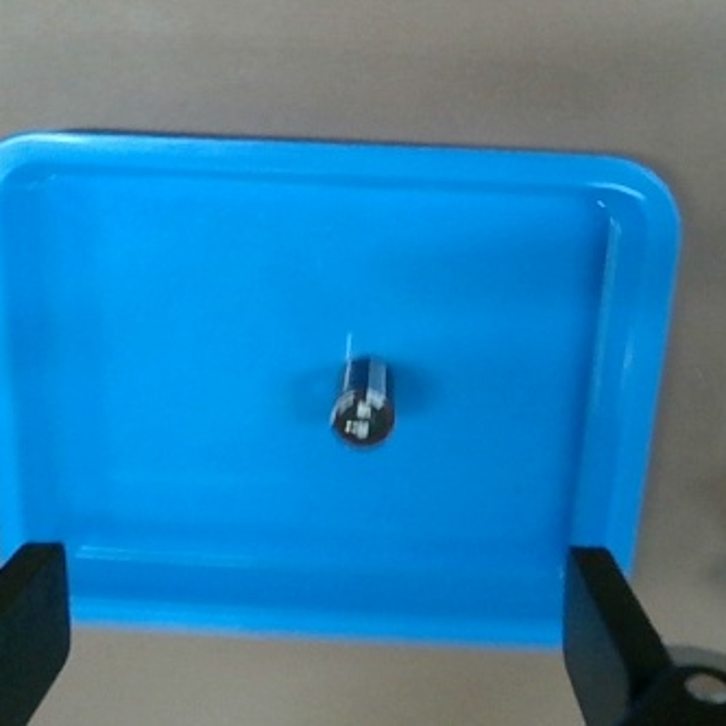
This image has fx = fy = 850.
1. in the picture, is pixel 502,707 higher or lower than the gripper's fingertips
Lower
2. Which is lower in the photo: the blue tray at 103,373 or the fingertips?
The fingertips
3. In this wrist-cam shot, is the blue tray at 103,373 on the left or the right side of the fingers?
Left
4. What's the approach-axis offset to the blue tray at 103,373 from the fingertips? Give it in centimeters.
Approximately 28.1 cm
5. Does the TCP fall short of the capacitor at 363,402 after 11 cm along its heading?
Yep
